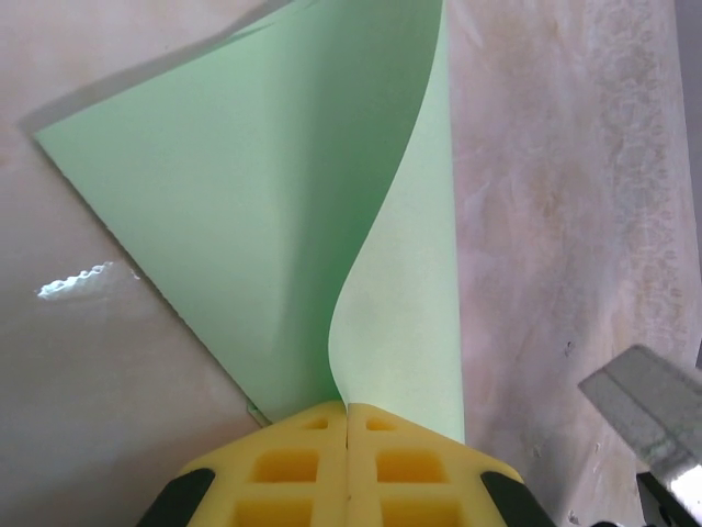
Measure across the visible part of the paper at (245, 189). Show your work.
Physical size ≈ 7.4 cm
Edges: (238, 33), (256, 407)
Size in the image = sqrt((256 - 238)^2 + (407 - 33)^2) = 374 px
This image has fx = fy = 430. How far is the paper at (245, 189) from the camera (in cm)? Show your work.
Depth = focal length * physical size / size in the image = 430 * 7.4 / 374 = 8.5 cm
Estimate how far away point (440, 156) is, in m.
0.127
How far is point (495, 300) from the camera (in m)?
0.156
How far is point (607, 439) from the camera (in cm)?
24.3
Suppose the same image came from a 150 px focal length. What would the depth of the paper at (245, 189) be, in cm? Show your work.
Depth = focal length * physical size / size in the image = 150 * 7.4 / 374 = 3.0 cm
